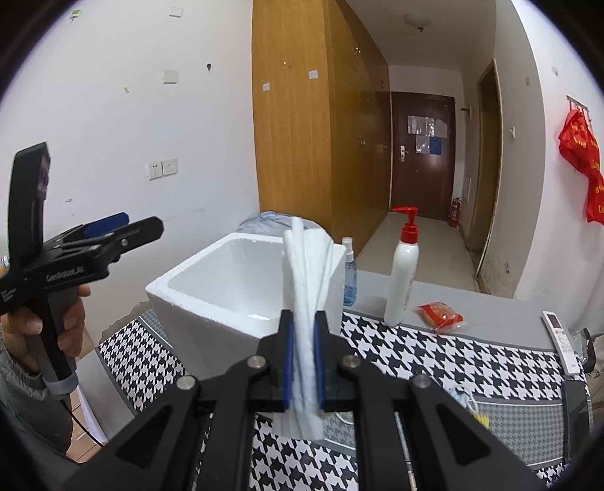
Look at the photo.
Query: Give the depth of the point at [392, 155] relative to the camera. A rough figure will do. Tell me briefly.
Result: The point at [392, 155] sits about 3259 mm away.
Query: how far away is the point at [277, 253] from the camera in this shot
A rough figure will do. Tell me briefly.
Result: It's about 313 mm away.
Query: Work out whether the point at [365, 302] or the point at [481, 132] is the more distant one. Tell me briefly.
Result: The point at [481, 132], I'd say.
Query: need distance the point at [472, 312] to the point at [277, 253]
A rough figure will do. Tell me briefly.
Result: Close to 399 mm.
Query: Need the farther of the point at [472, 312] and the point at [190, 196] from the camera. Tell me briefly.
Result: The point at [190, 196] lies farther out.
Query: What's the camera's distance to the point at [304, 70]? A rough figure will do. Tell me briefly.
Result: It's 1110 mm away.
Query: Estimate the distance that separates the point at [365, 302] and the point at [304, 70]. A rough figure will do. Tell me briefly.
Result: 1435 mm or so.
